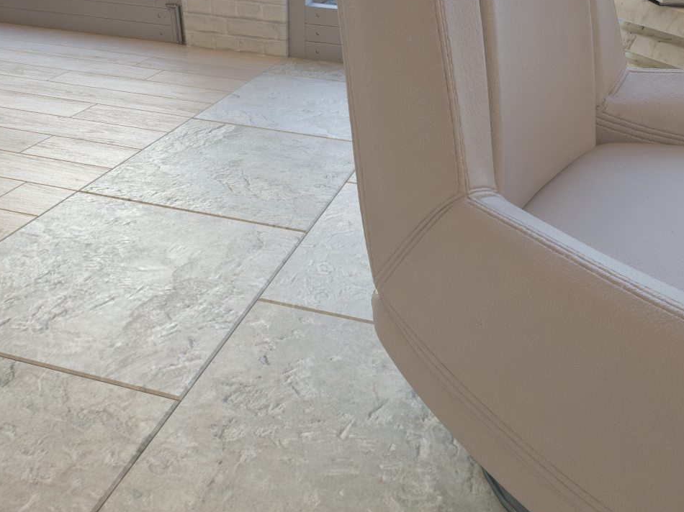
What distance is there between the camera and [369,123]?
74cm

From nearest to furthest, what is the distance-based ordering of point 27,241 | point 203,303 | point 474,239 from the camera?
1. point 474,239
2. point 203,303
3. point 27,241

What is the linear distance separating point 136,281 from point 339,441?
679 millimetres

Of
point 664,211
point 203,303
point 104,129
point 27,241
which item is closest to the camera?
point 664,211

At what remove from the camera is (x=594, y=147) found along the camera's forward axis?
1104 millimetres

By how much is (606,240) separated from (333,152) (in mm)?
1490

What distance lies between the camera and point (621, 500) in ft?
1.74

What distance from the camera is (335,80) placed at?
298cm

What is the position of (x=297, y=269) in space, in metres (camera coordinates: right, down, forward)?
(-0.11, 0.03, 1.53)

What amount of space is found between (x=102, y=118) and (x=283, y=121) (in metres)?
0.66

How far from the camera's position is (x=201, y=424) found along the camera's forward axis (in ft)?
3.48

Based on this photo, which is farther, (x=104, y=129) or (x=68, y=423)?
(x=104, y=129)

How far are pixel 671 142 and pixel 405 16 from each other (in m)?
0.64

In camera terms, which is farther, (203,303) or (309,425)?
(203,303)

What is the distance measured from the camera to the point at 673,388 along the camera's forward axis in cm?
48

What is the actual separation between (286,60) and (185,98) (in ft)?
2.49

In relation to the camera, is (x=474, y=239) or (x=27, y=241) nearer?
(x=474, y=239)

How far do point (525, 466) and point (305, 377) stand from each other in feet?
2.06

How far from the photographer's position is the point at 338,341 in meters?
1.29

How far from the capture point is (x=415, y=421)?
109 centimetres

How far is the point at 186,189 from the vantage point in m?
1.91

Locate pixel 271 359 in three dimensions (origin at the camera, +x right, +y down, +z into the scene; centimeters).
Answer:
(-14, 20, 123)

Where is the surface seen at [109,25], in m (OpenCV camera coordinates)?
(-1.20, -1.17, 3.50)
